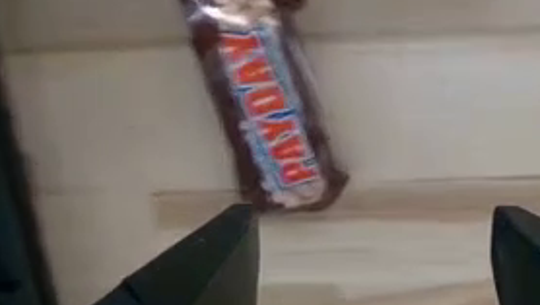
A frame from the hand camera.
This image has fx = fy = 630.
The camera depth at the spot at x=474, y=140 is 0.225 meters.
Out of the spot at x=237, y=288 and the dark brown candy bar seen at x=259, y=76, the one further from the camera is the dark brown candy bar seen at x=259, y=76.
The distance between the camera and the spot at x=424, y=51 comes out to 0.213 meters.
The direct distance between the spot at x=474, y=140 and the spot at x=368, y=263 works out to 0.065 meters.
